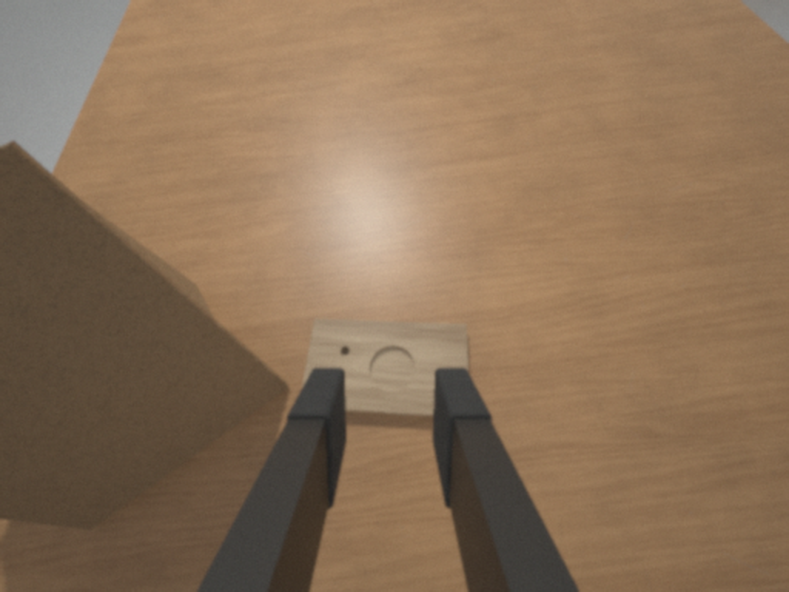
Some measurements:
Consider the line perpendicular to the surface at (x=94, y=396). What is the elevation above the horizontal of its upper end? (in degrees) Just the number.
20
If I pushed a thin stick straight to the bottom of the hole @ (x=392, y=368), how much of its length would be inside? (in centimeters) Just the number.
0.4
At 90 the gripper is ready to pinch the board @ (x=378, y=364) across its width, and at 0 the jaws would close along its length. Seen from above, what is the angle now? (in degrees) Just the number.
4
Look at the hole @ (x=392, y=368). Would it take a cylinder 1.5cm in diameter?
Yes
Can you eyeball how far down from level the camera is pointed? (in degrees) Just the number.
65
